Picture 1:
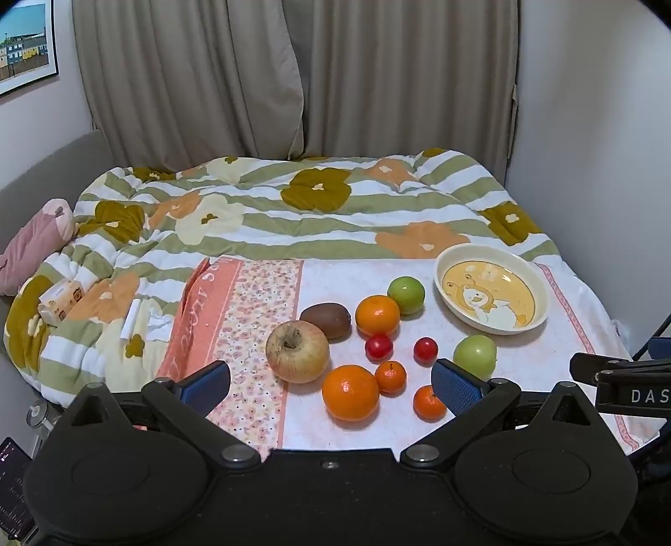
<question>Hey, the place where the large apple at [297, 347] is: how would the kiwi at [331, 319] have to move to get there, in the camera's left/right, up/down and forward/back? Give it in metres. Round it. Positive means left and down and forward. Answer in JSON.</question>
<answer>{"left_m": 0.04, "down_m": 0.03, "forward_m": -0.06}</answer>
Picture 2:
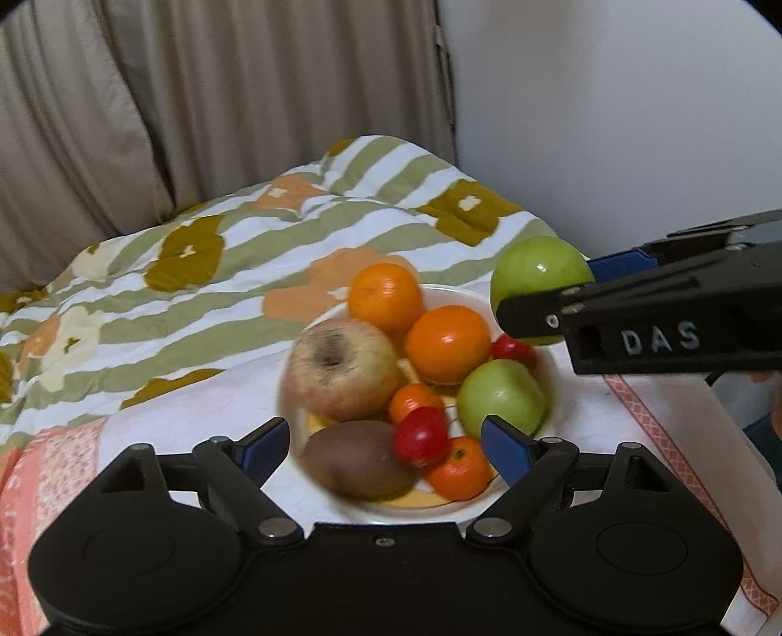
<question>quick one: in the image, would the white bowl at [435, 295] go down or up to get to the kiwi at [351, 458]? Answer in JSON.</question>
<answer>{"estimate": "down"}</answer>
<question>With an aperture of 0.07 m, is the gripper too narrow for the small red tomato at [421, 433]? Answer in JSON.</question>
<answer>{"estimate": false}</answer>
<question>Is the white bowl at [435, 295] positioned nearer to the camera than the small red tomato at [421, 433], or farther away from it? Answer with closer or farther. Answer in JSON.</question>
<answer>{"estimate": "farther"}</answer>
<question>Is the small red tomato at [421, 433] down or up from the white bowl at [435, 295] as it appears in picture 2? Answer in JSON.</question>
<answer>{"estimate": "down"}</answer>
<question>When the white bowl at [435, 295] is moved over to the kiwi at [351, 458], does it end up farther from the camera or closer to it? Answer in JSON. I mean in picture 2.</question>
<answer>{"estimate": "closer"}</answer>
